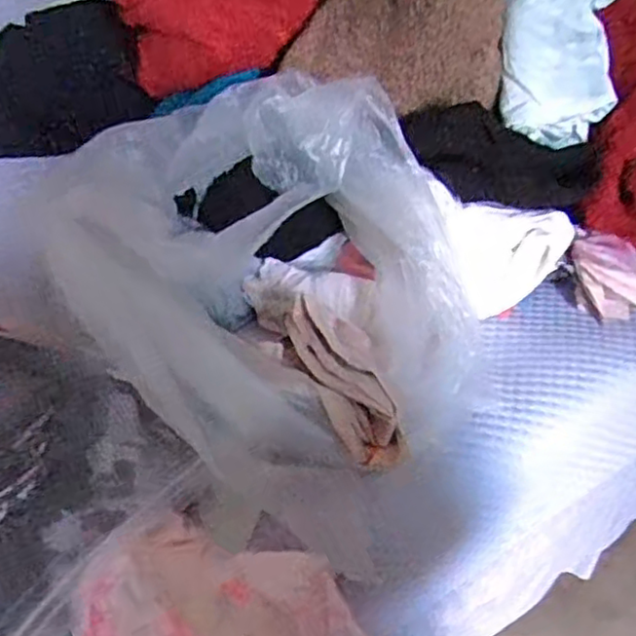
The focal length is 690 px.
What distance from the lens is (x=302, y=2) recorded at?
3.231ft

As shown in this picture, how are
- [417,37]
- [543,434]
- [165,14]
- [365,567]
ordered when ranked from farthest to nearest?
[165,14] → [417,37] → [543,434] → [365,567]

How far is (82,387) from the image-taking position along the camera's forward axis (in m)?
0.514

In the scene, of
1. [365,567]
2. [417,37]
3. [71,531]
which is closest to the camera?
[71,531]

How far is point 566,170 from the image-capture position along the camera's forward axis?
2.647 ft

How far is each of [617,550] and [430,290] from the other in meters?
0.658

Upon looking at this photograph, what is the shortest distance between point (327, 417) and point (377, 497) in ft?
0.267

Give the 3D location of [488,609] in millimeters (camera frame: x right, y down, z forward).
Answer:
(206, 352, 817)

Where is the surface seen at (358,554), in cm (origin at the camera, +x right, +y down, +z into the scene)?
(3.3, 19.3, 55.6)

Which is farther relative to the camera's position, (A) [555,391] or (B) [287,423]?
(A) [555,391]

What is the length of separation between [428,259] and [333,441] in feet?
0.751

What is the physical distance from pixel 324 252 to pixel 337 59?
9.47 inches

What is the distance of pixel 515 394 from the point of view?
745 millimetres

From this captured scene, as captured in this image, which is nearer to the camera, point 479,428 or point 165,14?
point 479,428

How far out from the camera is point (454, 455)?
2.202ft

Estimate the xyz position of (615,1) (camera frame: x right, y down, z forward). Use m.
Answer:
(0.375, -0.398, 0.891)

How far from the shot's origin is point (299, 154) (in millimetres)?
728

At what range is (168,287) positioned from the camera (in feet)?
1.859

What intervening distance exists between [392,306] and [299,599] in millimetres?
372

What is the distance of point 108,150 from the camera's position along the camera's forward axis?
68.0 centimetres

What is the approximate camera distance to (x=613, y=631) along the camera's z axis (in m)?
1.012

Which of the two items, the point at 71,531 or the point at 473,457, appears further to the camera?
the point at 473,457

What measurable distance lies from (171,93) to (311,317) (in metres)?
0.480
